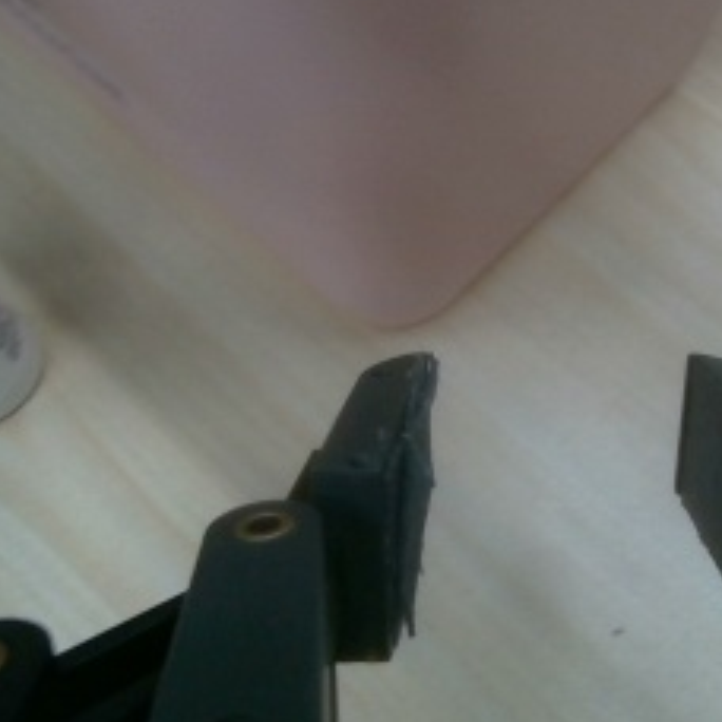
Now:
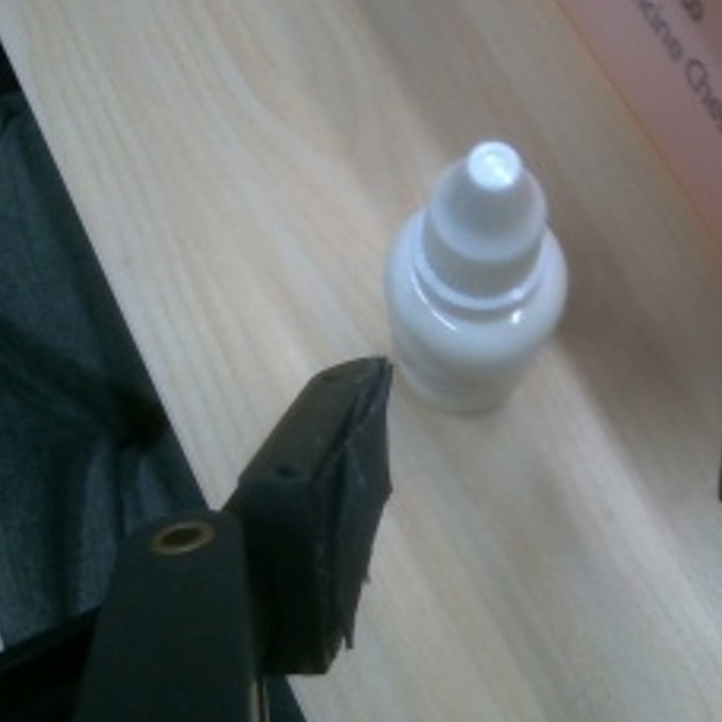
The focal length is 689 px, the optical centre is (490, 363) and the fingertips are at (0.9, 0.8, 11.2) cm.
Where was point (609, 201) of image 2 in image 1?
[91, 186]
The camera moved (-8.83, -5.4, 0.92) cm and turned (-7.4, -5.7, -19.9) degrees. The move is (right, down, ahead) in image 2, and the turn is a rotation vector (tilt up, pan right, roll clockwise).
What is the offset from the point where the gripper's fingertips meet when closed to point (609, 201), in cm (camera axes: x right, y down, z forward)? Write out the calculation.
Same point in image 1: (91, 186)
Lens distortion: small
With the camera's turn undone = (91, 186) rotated by (7.4, 5.7, 19.9) degrees = (256, -17)
Disparity in x = 256 - 609 = -353 px
Pixels from centre = 256 - 490 = -234 px
Depth = (focal length · move right - pixels from centre · move ahead) / disparity = (689 · (-8.83) - (-234) · 0.92) / (-353) = (-6083.87 - (-215.28)) / (-353) = -5868.59 / (-353) = 16.6 cm
Right of the camera = (x - centre x) · depth / focal length = (609 - 490) · 16.6 / 689 = 2.9 cm
Down from the camera = (y - centre y) · depth / focal length = (201 - 363) · 16.6 / 689 = -3.9 cm
Offset = (right, down, depth) - fingertips = (2.9, -3.9, 16.6) - (0.9, 0.8, 11.2) = (2.0, -4.7, 5.4) cm
Between the fingers? no
